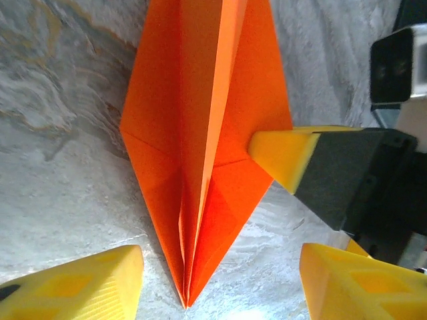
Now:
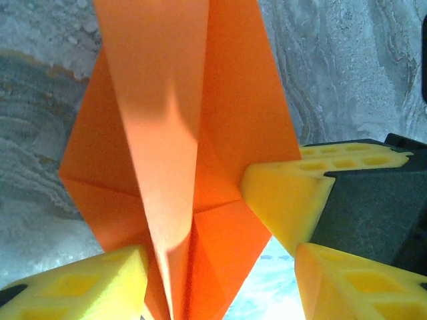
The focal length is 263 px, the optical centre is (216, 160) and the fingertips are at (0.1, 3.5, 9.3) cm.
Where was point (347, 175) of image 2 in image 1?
[327, 133]
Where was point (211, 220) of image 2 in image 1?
[225, 173]
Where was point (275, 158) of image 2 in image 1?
[274, 128]
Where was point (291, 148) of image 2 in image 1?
[286, 121]
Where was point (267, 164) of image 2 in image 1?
[269, 131]
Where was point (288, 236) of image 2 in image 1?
[285, 178]
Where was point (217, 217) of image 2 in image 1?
[229, 171]
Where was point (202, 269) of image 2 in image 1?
[217, 206]
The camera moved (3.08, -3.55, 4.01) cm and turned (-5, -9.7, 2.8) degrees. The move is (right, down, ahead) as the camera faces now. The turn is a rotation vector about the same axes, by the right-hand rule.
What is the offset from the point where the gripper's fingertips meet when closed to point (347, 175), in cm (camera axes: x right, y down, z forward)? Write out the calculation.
Match in image 1: (327, 133)
Lens distortion: small
Without the rotation = (327, 133) rotated by (5, 9.7, -2.8) degrees = (384, 99)
Shift in y = 99 − 175 = -76 px
Pixels from centre = 99 − 160 = -61 px
Depth = (focal length × move down − pixels from centre × move ahead) / shift = (263 × (-3.55) − (-61) × 4.01) / (-76) = (-933.65 − (-244.61)) / (-76) = -689.04 / (-76) = 9.1 cm
Right of the camera = (x − centre x) × depth / focal length = (347 − 216) × 9.1 / 263 = 4.5 cm
Down from the camera = (y − centre y) × depth / focal length = (175 − 160) × 9.1 / 263 = 0.5 cm
From the fingertips = (right, down, depth) − fingertips = (4.5, 0.5, 9.1) − (0.1, 3.5, 9.3) = (4.4, -3.0, -0.2) cm
Would the fingertips close on that exact spot? no
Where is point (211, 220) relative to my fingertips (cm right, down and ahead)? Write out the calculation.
Match in image 1: (225, 173)
Lens distortion: small
Without the rotation = (225, 173) rotated by (5, 9.7, -2.8) degrees = (270, 148)
Shift in y = 148 − 220 = -72 px
Pixels from centre = 148 − 160 = -12 px
Depth = (focal length × move down − pixels from centre × move ahead) / shift = (263 × (-3.55) − (-12) × 4.01) / (-72) = (-933.65 − (-48.12)) / (-72) = -885.53 / (-72) = 12.3 cm
Right of the camera = (x − centre x) × depth / focal length = (211 − 216) × 12.3 / 263 = -0.2 cm
Down from the camera = (y − centre y) × depth / focal length = (220 − 160) × 12.3 / 263 = 2.8 cm
From the fingertips = (right, down, depth) − fingertips = (-0.2, 2.8, 12.3) − (0.1, 3.5, 9.3) = (-0.3, -0.7, 3.0) cm
Would the fingertips close on that exact spot? no
